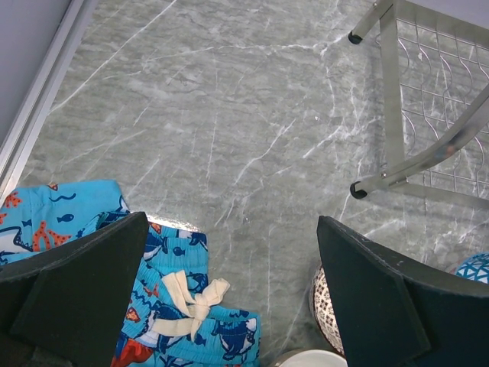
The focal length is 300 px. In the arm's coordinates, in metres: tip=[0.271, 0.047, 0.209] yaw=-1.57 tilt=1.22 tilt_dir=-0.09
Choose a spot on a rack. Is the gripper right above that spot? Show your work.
Rack: pixel (390, 99)
Going straight down, the gripper lands at: (197, 254)
Offset right in the image: about 0.230 m
Offset up in the image: about 0.200 m
Image right, in the arm's axes = (cos(yaw), sin(yaw)) = (cos(-1.57), sin(-1.57)) = (0.001, -1.000)
Image up, in the arm's axes = (-sin(yaw), cos(yaw)) = (1.000, 0.001)
Move = offset right * image right + offset up * image up = 0.230 * (0.001, -1.000) + 0.200 * (1.000, 0.001) = (0.200, -0.230) m
New position = tip + move = (0.271, 0.047) + (0.200, -0.230) = (0.471, -0.183) m
Distance to move = sqrt(0.200^2 + (-0.230)^2) = 0.305 m
Lined up (within 0.02 m)? 0.305 >= 0.02, so no
